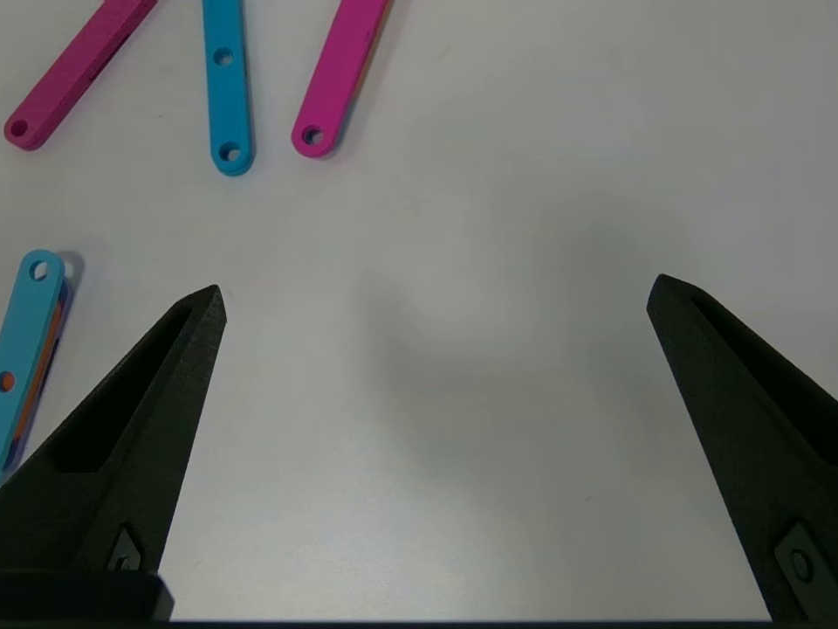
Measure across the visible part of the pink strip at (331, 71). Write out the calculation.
Physical size ≈ 2.1 cm
Endpoints: (316, 66), (359, 82)
Apparent size = √((359 − 316)² + (82 − 66)²) = 46 px
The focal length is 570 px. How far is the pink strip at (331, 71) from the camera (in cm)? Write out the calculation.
Depth = focal length × physical size / apparent size = 570 × 2.1 / 46 = 26.0 cm
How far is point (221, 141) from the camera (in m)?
0.257
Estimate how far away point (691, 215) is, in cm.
23.4
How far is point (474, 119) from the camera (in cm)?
25.4
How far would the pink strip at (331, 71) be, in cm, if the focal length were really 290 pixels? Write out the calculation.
Depth = focal length × physical size / apparent size = 290 × 2.1 / 46 = 13.2 cm
